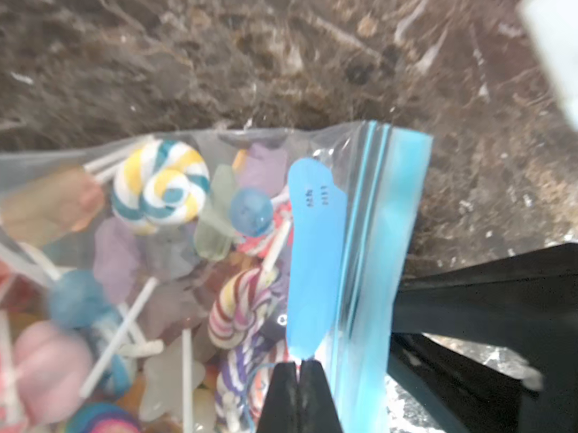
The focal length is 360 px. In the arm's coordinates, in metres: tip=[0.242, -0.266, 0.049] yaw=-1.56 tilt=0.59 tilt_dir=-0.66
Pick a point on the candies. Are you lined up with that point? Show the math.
Candies: at (159, 185)
Where the gripper would land: (277, 358)
Error right in the image ≈ -0.032 m
Error up in the image ≈ 0.049 m
Image right, in the arm's axes = (cos(yaw), sin(yaw)) = (cos(-1.56), sin(-1.56)) = (0.011, -1.000)
Image up, in the arm's axes = (-sin(yaw), cos(yaw)) = (1.000, 0.011)
Move = error right × image right + error up × image up = -0.032 × (0.011, -1.000) + 0.049 × (1.000, 0.011) = (0.049, 0.033) m
Goal = tip + move = (0.242, -0.266) + (0.049, 0.033) = (0.291, -0.233) m
Length of the move = √(0.049² + 0.033²) = 0.059 m
Lined up (within 0.02 m)? 0.059 ≥ 0.02, so no
